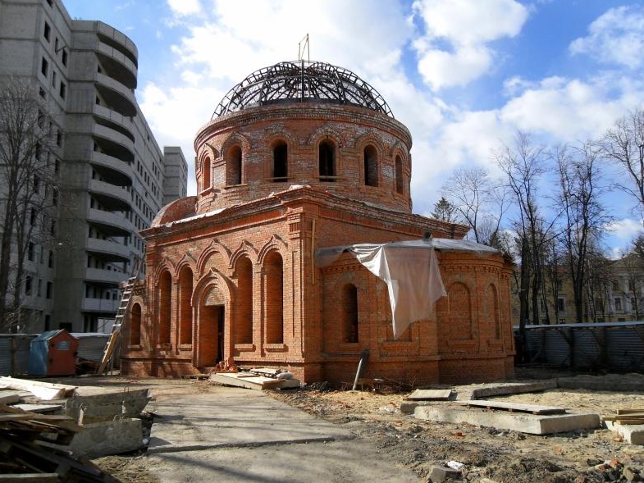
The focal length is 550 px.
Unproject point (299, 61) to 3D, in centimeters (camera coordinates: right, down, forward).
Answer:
(-85, -694, 2115)

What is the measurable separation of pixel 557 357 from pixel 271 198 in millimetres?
14793

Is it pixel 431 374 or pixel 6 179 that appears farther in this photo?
pixel 6 179

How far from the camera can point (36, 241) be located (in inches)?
1227

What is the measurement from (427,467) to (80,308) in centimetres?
3498

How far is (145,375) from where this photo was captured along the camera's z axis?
2101 cm

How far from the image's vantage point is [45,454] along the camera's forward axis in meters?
5.56

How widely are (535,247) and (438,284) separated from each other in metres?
15.2

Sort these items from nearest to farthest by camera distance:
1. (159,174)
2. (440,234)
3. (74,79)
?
(440,234) < (74,79) < (159,174)

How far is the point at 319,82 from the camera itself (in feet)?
67.2

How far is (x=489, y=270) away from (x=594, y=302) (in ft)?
94.2

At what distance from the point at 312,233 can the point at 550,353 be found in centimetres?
1382

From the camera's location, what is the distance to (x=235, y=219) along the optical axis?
18.3 m

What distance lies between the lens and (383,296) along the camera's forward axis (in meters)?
15.1

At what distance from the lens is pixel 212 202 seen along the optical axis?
20354 millimetres

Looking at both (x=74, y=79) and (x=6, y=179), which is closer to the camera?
(x=6, y=179)

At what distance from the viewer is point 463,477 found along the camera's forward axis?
6174 mm

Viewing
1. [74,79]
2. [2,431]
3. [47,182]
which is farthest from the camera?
[74,79]

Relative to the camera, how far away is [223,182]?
20.2m

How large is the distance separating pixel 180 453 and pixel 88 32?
3973cm

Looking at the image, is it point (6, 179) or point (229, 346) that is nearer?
point (229, 346)

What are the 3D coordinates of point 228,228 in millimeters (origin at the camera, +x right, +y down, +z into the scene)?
(-3158, -444, 18570)

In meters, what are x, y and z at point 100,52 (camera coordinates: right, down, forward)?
(-15.94, -13.58, 39.61)
